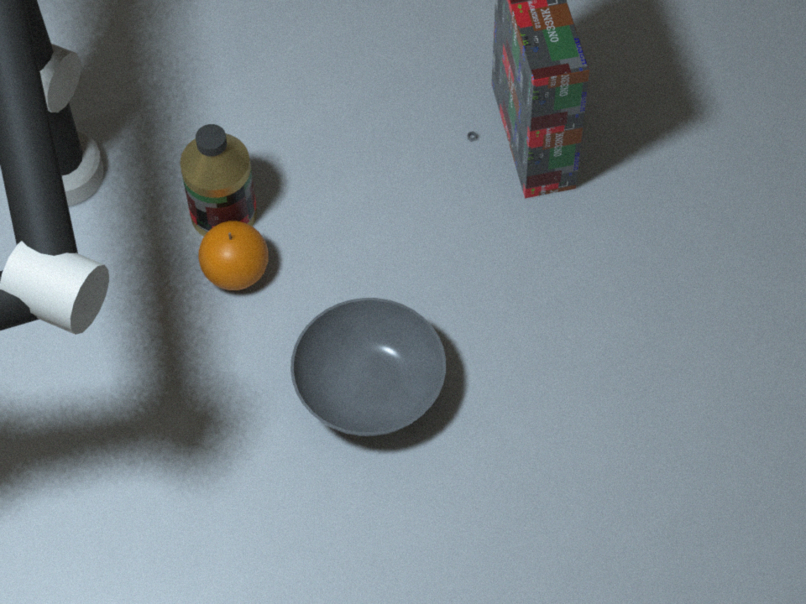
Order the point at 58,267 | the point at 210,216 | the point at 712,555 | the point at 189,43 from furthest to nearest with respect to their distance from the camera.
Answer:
the point at 189,43
the point at 210,216
the point at 712,555
the point at 58,267

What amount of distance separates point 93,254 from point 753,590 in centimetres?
74.8

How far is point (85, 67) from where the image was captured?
2.14 metres

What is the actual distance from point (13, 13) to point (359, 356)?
51.6 cm

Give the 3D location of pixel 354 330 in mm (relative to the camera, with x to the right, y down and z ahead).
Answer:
(-48, 29, 1955)

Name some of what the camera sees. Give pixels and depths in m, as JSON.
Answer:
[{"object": "bottle", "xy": [217, 179], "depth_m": 1.939}]

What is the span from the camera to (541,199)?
204.9cm

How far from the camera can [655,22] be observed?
7.095 feet

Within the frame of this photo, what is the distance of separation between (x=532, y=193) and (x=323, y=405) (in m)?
0.33

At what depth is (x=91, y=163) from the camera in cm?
203.7

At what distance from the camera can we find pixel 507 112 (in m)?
2.05

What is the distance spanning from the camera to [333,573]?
1.84 m

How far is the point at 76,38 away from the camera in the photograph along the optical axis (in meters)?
2.16

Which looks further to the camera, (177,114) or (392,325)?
(177,114)

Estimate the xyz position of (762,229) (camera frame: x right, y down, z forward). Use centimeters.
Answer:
(37.3, -7.5, 202.7)

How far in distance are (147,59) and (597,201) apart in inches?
20.49

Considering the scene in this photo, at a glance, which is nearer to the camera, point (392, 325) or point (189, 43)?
point (392, 325)

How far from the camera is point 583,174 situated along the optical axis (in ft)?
6.77
